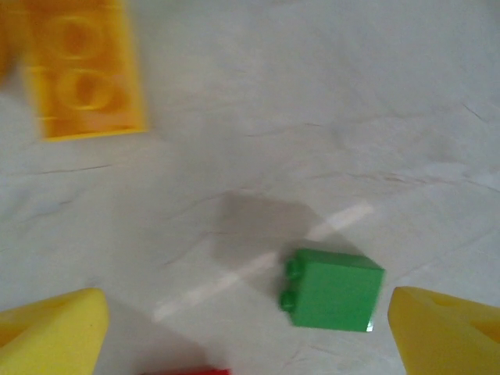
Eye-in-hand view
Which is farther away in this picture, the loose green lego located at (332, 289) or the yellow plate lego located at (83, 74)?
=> loose green lego
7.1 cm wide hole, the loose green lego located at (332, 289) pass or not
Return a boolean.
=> true
